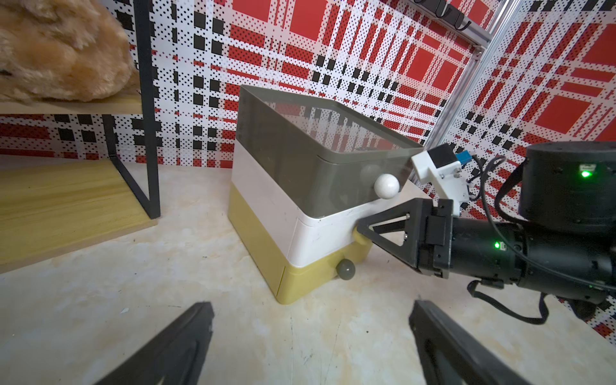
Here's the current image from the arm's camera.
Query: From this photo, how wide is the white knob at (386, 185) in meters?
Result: 0.028m
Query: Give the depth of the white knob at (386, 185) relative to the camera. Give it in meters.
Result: 0.249m
